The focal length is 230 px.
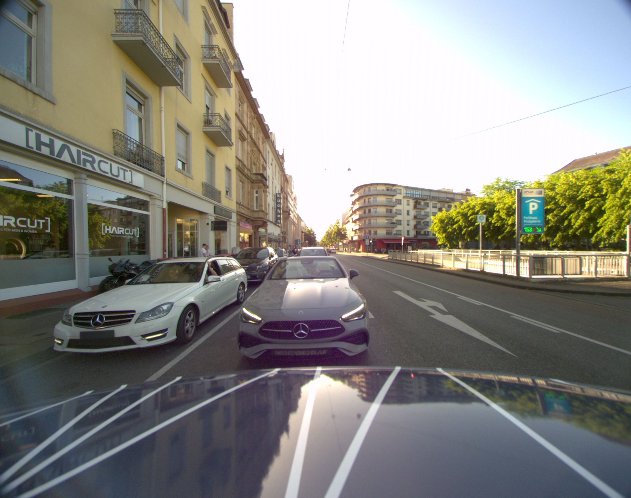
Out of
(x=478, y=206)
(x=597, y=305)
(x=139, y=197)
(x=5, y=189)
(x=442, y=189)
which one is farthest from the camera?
(x=442, y=189)

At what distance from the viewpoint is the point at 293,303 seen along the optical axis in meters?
3.33

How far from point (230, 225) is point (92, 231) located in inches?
1128

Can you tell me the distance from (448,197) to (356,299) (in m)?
79.0

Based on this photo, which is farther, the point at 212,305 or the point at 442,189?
the point at 442,189

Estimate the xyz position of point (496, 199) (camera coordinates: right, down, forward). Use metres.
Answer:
(20.48, -5.56, 25.98)

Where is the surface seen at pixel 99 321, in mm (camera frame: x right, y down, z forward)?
(-3027, 1017, 3324)

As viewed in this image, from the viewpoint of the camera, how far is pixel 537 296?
7.96 m

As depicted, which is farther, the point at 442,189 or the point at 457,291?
the point at 442,189

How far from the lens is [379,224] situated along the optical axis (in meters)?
59.6

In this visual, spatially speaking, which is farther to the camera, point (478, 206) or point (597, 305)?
point (478, 206)

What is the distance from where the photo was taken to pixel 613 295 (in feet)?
23.5

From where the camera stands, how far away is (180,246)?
15.8 m

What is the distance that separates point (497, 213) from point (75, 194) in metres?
32.4

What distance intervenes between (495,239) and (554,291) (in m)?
21.1

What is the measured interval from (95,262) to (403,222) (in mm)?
64602

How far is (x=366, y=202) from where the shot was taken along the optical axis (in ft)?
201

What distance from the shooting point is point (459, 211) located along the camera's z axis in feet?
98.1

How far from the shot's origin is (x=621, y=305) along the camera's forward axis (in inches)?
252

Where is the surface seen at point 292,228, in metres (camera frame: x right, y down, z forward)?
(-5.89, -5.31, 61.11)

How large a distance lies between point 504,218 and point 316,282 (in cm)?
2723

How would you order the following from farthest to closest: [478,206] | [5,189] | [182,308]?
[478,206]
[5,189]
[182,308]

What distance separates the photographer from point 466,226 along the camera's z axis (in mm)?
28848
